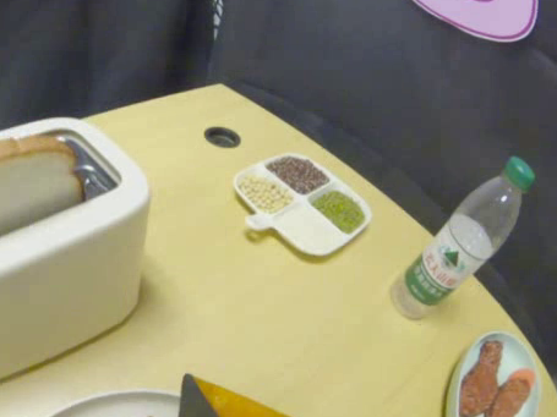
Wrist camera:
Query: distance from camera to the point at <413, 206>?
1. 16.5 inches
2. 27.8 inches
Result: 2. 27.8 inches
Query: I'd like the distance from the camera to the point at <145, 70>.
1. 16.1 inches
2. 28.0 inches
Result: 2. 28.0 inches
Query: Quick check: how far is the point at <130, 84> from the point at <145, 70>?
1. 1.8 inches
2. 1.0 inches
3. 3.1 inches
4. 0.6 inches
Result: 1. 1.8 inches
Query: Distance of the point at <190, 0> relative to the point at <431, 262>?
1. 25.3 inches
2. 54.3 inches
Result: 1. 25.3 inches
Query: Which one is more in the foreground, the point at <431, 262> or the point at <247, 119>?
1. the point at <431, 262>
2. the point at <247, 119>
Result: 1. the point at <431, 262>
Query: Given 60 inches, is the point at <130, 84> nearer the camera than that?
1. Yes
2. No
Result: 1. Yes
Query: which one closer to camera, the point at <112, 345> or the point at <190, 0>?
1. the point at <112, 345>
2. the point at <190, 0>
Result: 1. the point at <112, 345>
